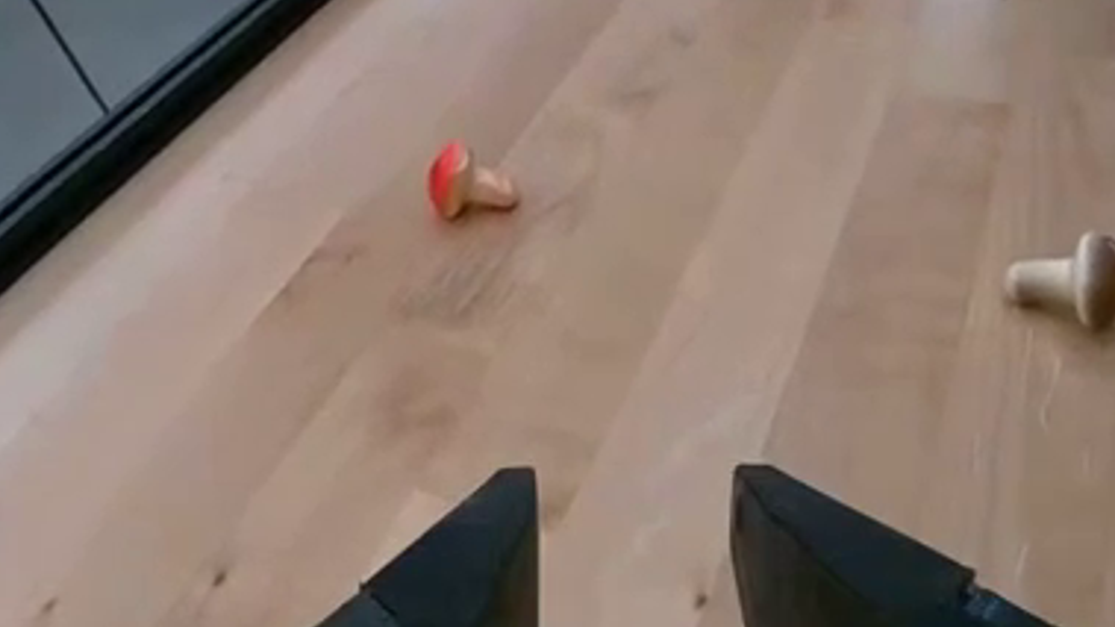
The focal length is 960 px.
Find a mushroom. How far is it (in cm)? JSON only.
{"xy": [1081, 281], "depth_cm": 29.2}
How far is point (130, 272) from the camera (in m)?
0.381
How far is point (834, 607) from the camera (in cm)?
7.7
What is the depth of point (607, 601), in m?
0.260
